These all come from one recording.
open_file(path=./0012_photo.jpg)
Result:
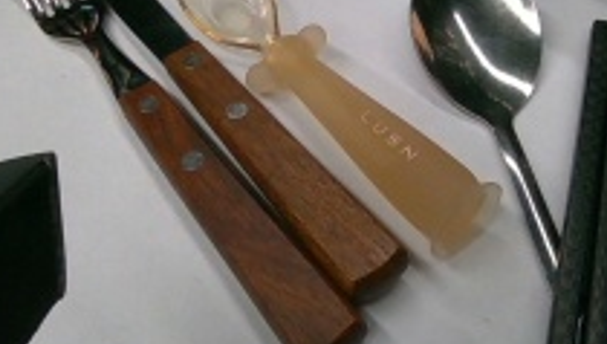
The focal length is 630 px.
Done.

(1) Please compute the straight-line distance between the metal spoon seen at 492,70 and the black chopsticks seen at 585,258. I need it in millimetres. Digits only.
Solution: 57
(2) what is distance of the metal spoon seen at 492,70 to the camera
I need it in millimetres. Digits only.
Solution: 169
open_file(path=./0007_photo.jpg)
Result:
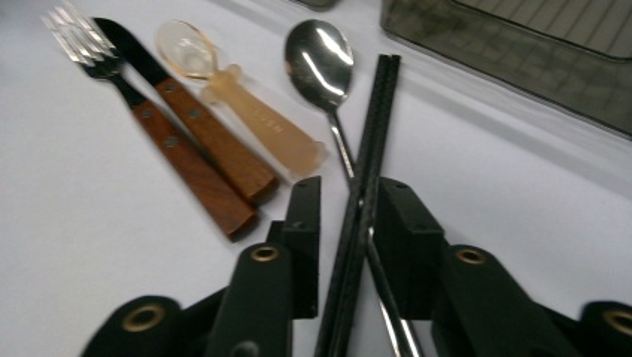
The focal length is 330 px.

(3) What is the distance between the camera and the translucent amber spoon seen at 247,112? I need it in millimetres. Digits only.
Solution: 157
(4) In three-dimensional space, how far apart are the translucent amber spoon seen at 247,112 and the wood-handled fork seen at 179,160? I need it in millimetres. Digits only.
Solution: 38
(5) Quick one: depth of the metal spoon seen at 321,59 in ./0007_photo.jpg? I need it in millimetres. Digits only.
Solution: 171
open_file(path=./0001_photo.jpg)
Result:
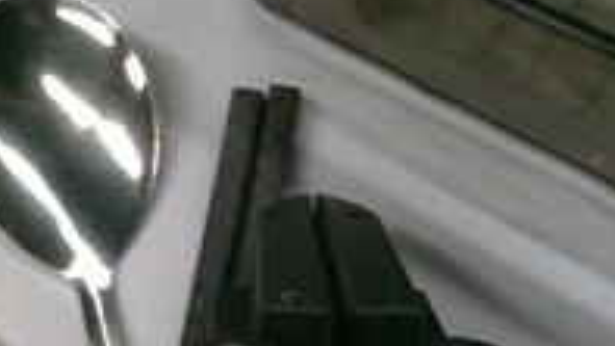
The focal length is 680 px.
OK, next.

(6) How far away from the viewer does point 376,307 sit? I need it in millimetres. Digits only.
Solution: 71
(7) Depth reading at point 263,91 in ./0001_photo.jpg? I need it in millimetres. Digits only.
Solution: 132
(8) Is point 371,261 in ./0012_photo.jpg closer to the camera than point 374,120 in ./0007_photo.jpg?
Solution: Yes
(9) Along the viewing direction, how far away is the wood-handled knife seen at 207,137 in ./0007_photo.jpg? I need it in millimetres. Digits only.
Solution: 153
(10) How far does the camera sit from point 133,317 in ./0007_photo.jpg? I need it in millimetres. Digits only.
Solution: 58
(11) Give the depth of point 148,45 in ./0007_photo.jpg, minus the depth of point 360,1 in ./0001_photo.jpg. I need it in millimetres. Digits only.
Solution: 91
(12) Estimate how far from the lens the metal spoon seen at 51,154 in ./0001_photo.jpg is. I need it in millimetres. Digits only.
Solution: 116
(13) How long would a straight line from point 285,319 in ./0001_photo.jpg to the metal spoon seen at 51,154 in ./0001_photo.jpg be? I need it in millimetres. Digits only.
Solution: 65
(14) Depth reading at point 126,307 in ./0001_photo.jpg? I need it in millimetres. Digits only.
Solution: 113
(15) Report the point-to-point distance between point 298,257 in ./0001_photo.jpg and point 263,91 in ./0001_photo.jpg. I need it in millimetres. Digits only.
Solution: 56
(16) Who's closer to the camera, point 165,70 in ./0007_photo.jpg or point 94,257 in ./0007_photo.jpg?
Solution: point 94,257 in ./0007_photo.jpg
